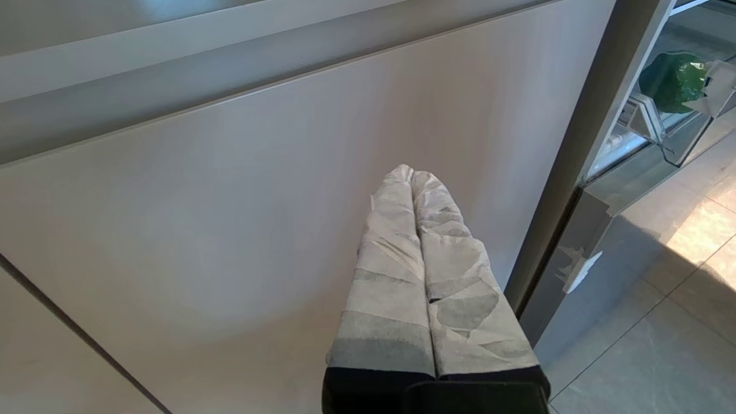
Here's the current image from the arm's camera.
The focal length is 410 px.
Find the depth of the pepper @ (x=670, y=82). 0.584 metres
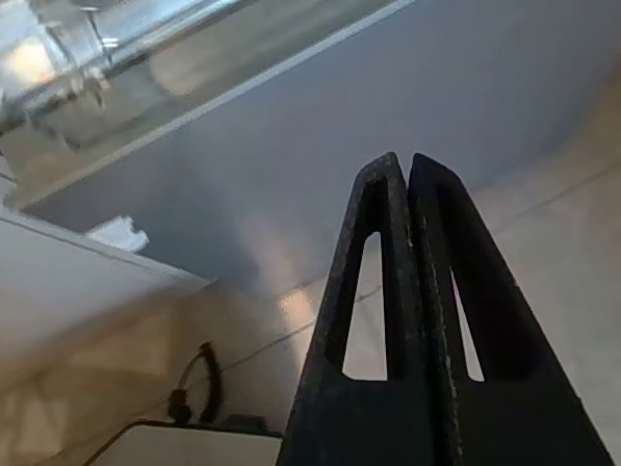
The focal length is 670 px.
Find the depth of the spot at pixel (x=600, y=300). 1.168 metres
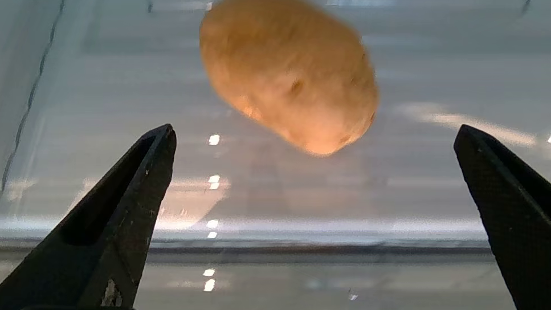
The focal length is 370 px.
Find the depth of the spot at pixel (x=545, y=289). 0.080 metres
